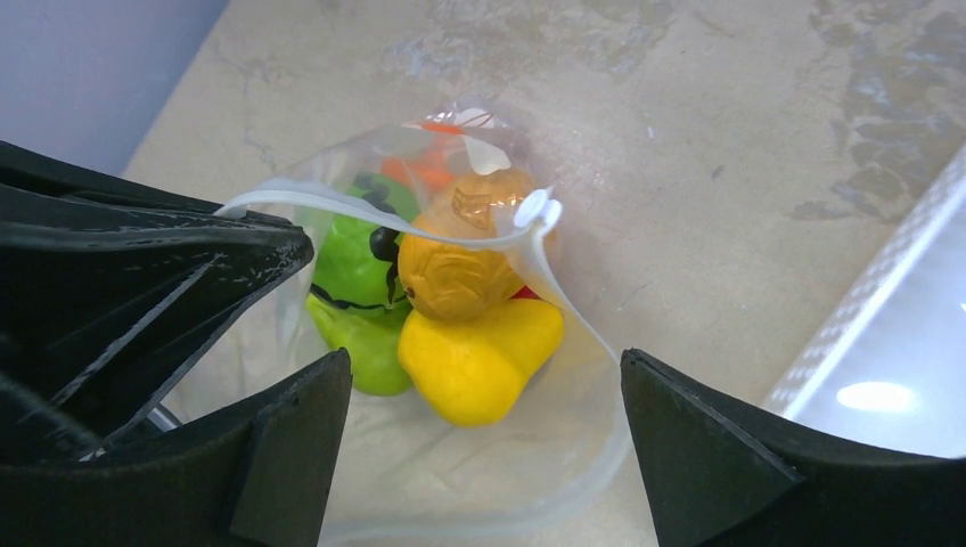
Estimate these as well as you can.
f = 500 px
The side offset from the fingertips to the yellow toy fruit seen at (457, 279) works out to 1.3cm left.
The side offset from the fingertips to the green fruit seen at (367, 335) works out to 7.3cm left.
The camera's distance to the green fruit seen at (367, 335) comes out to 29.6cm.
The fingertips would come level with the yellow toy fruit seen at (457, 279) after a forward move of 6.8cm.
